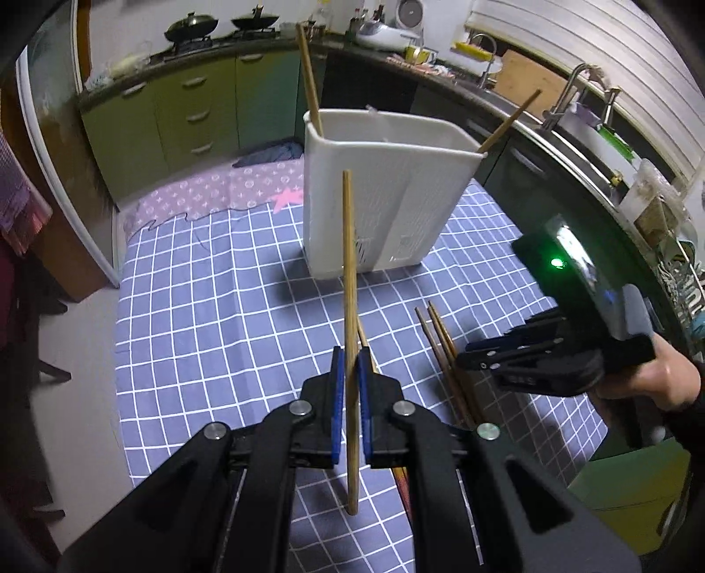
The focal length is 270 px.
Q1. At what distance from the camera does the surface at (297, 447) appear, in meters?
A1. Judging by eye, the surface at (297, 447) is 0.066 m from the camera.

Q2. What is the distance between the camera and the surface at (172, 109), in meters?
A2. The surface at (172, 109) lies at roughly 0.955 m from the camera.

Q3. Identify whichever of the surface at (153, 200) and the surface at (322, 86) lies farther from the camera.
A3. Between the surface at (153, 200) and the surface at (322, 86), the one lying at greater depth is the surface at (322, 86).

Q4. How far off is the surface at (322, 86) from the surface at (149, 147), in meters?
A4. The vector from the surface at (149, 147) to the surface at (322, 86) has a length of 1.012 m.

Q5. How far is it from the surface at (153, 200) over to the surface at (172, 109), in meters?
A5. Measured in 3D, the distance from the surface at (153, 200) to the surface at (172, 109) is 1.207 m.

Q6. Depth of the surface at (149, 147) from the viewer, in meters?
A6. Judging by eye, the surface at (149, 147) is 1.027 m from the camera.

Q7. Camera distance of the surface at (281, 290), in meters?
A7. In camera coordinates, the surface at (281, 290) has a depth of 0.268 m.

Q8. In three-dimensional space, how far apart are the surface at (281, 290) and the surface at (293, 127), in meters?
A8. The 3D distance between the surface at (281, 290) and the surface at (293, 127) comes to 1.734 m.

